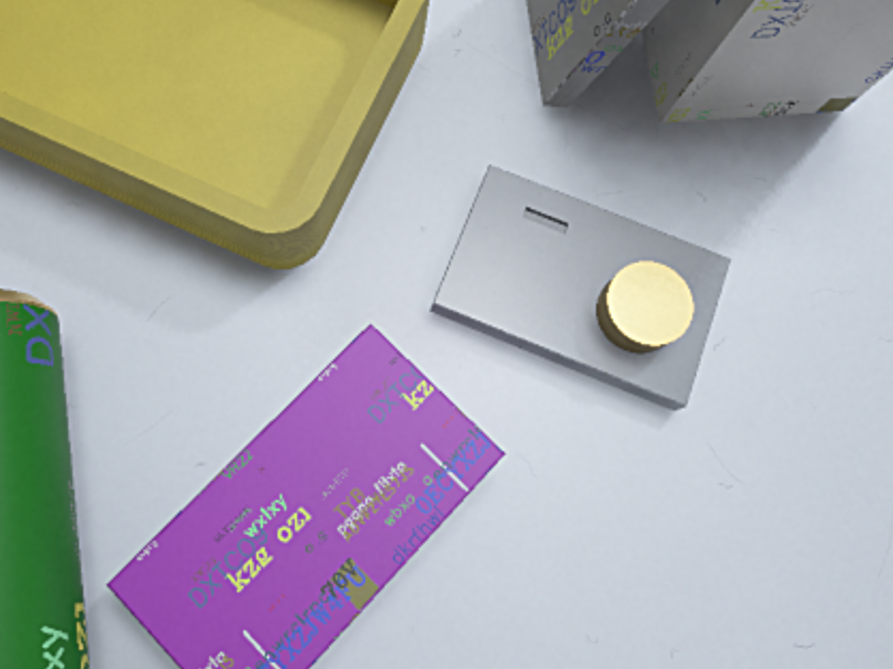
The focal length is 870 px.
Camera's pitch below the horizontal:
76°
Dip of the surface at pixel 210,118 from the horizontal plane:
0°
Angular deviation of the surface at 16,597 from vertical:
48°
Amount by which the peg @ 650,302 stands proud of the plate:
1.3 centimetres
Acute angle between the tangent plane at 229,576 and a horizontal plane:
0°
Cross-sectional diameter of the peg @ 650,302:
2.6 centimetres
